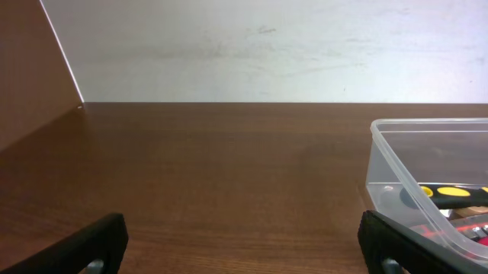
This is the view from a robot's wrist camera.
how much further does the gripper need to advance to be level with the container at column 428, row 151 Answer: 20.4 cm or so.
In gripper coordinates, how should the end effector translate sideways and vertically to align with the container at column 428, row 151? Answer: It's 23.5 cm to the right and 8.2 cm down in the gripper's frame.
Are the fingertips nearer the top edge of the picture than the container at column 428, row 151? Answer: No.
